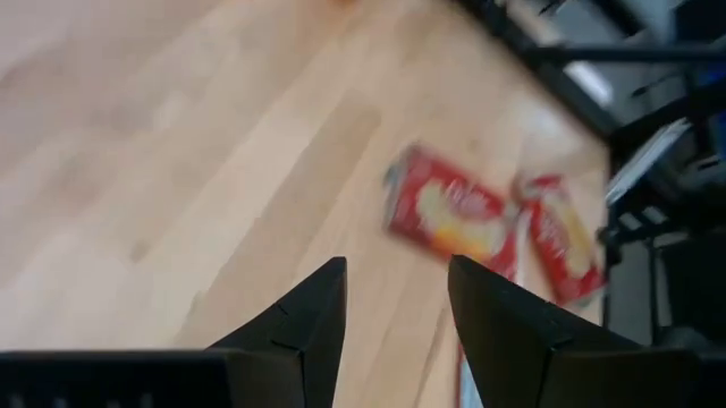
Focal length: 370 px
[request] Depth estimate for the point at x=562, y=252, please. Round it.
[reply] 45 cm
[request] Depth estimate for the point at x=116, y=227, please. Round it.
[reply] 24 cm
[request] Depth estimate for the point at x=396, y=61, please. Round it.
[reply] 43 cm
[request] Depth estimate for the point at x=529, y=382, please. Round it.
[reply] 6 cm
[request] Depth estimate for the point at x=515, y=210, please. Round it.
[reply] 44 cm
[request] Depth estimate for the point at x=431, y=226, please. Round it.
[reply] 36 cm
